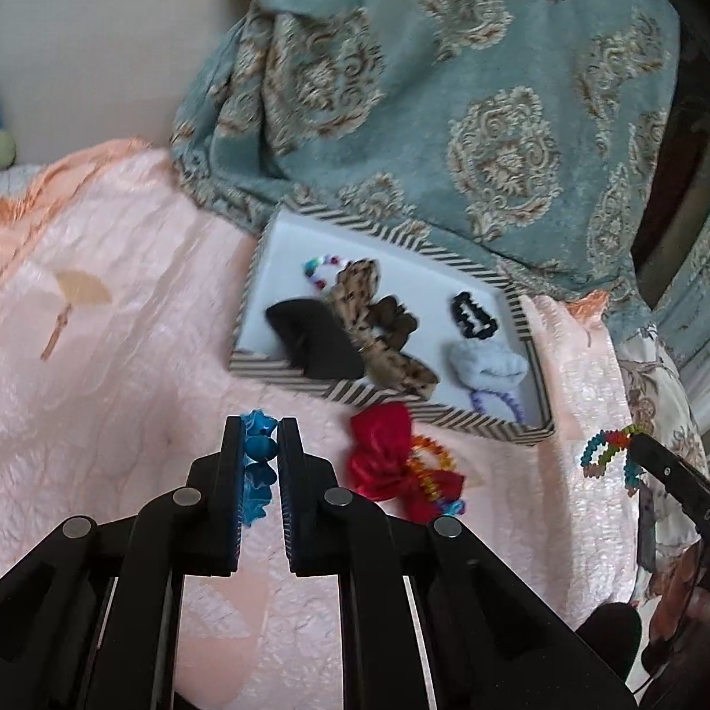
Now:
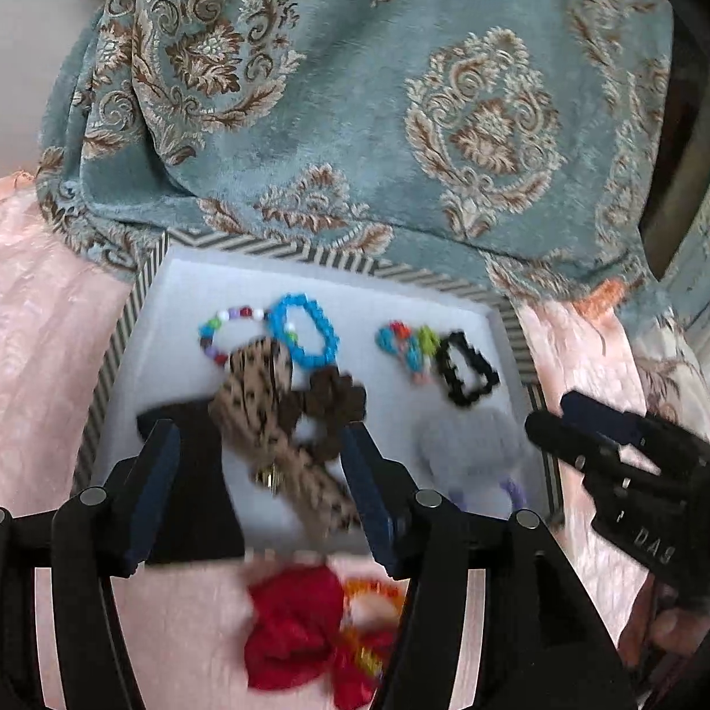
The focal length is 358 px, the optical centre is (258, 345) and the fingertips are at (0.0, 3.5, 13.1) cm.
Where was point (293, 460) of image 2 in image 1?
[374, 344]
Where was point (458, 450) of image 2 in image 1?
[478, 358]
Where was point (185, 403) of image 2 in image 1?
[303, 299]
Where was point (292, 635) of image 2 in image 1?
[379, 459]
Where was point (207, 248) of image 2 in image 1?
[307, 215]
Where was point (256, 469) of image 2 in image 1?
[352, 342]
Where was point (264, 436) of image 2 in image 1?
[356, 325]
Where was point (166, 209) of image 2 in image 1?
[272, 186]
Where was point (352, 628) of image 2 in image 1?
[417, 463]
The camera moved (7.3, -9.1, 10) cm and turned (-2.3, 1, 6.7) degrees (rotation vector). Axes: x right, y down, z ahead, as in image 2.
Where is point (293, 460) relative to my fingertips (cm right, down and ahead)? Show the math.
Same point in image 1: (374, 344)
Lens distortion: small
Corrected for the turn = (374, 344) rotated by (2.3, -1, -6.7) degrees = (366, 317)
Shift in y = 317 - 460 = -143 px
Pixels from centre = 317 - 345 = -28 px
Depth = (focal length × move down - pixels from centre × move ahead) / shift = (358 × (-9.1) - (-28) × 10) / (-143) = (-3257.8 - (-280)) / (-143) = -2977.8 / (-143) = 20.8 cm
Right of the camera ≈ 2.1 cm
Down from the camera ≈ 6.9 cm
Offset = (right, down, depth) - fingertips = (2.1, 6.9, 20.8) - (0.0, 3.5, 13.1) = (2.1, 3.4, 7.7) cm
Between the fingers? no
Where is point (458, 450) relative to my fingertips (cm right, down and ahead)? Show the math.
Same point in image 1: (478, 358)
Lens distortion: too large to triangulate
Estimated depth ≈ 19.0 cm
Right of the camera ≈ 12.4 cm
Down from the camera ≈ 6.5 cm
Offset = (right, down, depth) - fingertips = (12.4, 6.5, 19.0) - (0.0, 3.5, 13.1) = (12.4, 3.0, 5.9) cm
Between the fingers? no
